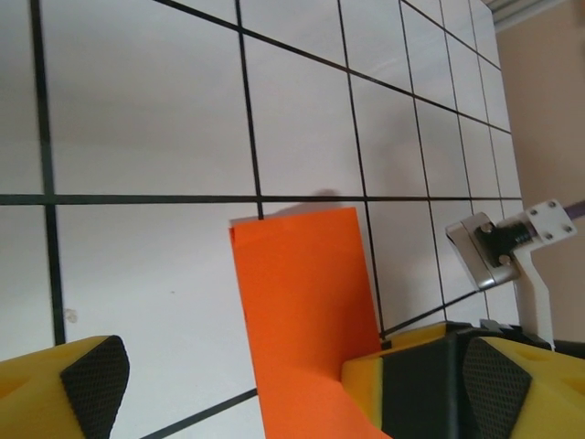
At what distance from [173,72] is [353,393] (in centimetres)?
19.3

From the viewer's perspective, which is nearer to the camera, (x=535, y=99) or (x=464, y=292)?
(x=464, y=292)

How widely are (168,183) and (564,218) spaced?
0.685 ft

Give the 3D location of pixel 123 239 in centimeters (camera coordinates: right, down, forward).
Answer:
(-7.0, 0.7, 15.2)

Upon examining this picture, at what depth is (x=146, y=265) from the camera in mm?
157

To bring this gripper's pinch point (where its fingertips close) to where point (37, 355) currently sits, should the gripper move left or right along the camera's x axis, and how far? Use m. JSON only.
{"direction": "left", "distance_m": 0.057}

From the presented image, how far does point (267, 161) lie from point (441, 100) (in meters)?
0.27

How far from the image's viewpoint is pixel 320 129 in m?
0.25

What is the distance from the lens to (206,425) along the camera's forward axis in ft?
0.54

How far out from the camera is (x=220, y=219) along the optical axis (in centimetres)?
18.5

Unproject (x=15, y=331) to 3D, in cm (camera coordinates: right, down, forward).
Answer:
(-9.5, 3.8, 12.4)

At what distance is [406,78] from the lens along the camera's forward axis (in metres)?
0.34

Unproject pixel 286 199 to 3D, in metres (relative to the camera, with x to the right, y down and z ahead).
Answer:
(-0.003, -0.013, 0.217)

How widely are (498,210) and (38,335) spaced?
494 millimetres

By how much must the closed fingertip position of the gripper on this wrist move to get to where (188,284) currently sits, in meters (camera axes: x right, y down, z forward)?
(-0.049, -0.005, 0.075)

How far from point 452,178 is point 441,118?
6.5cm

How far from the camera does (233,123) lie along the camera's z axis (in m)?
0.20

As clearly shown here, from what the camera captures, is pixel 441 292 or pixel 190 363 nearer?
pixel 190 363

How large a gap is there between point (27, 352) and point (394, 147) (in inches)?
10.98

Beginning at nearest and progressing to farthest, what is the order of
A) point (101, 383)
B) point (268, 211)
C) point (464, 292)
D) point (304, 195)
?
point (101, 383), point (268, 211), point (304, 195), point (464, 292)

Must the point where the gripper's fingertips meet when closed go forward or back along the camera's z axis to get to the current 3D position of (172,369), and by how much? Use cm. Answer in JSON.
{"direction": "forward", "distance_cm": 6.4}

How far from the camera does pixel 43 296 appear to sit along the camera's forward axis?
0.428ft

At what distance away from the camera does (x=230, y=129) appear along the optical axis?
0.20m

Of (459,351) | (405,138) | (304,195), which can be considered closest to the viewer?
(459,351)

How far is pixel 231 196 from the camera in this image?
7.52 inches

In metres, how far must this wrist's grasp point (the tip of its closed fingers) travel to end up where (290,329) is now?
0.11

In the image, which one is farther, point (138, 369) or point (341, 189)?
point (341, 189)
